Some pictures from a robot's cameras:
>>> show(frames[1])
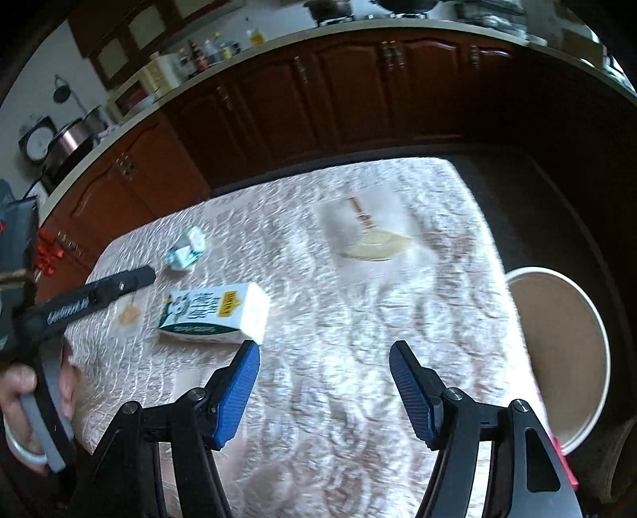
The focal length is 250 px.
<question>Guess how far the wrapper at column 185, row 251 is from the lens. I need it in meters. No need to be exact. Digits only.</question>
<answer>0.30</answer>
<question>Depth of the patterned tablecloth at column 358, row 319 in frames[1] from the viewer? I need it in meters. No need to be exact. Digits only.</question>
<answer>0.21</answer>
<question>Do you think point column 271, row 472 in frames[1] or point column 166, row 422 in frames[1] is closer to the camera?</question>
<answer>point column 166, row 422 in frames[1]</answer>
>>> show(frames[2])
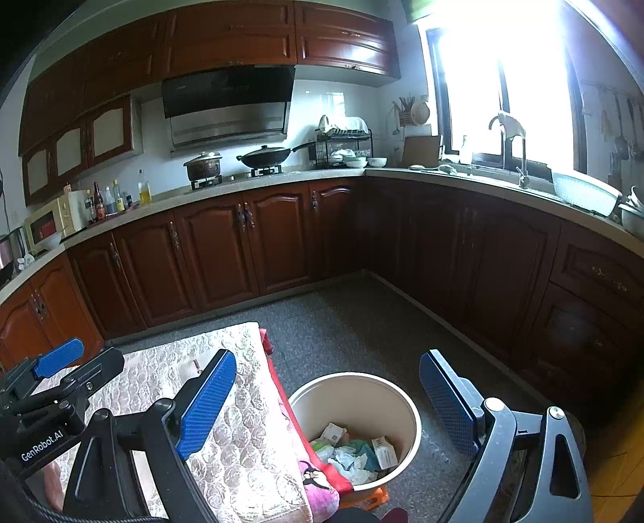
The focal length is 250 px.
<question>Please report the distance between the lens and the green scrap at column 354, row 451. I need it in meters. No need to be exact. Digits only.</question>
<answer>0.49</answer>
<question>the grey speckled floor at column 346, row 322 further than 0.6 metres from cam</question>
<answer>yes</answer>
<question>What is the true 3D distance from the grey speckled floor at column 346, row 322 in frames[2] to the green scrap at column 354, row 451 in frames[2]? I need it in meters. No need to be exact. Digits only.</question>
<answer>0.96</answer>
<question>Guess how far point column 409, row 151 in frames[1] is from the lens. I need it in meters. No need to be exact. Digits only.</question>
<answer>1.16</answer>
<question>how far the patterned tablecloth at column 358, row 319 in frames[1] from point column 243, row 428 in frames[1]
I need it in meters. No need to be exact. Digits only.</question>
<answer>0.14</answer>
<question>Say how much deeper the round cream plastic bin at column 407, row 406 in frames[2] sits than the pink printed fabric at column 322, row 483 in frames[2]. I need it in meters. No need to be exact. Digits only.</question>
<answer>0.23</answer>
